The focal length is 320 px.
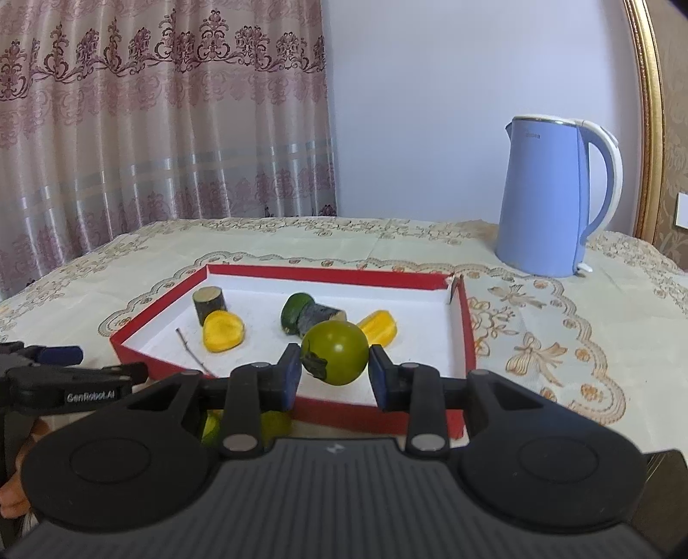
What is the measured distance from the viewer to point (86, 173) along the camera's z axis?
28.78 inches

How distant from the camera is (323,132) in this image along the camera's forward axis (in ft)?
4.482

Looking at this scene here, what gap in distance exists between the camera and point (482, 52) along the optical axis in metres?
0.890

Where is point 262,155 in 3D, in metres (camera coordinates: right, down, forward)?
(-0.287, -0.469, 1.213)

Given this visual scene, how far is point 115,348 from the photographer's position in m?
0.255

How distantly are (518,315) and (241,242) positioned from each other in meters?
0.489

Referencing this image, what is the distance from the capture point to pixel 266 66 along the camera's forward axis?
1124mm

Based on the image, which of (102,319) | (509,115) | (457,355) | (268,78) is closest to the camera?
(457,355)

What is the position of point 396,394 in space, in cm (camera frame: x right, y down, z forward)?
(1.9, 3.7, 9.1)

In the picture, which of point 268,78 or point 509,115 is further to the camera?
point 268,78

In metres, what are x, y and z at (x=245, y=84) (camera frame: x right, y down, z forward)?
(-0.333, -0.706, 1.023)

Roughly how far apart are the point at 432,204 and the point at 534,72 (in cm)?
69.3

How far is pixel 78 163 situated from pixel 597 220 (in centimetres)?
124.0

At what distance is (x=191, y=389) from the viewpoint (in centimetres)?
7.5

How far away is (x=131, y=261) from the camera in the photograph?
556mm

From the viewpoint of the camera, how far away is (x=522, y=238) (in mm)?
417

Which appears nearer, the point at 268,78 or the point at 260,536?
the point at 260,536

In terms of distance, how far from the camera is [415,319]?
32.5cm

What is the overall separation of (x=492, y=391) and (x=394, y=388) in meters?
0.030

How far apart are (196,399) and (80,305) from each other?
0.482m

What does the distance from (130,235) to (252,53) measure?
84.0 centimetres

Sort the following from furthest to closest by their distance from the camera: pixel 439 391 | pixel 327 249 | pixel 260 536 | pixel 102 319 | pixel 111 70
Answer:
1. pixel 111 70
2. pixel 327 249
3. pixel 102 319
4. pixel 439 391
5. pixel 260 536

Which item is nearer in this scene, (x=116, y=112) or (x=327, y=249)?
(x=327, y=249)
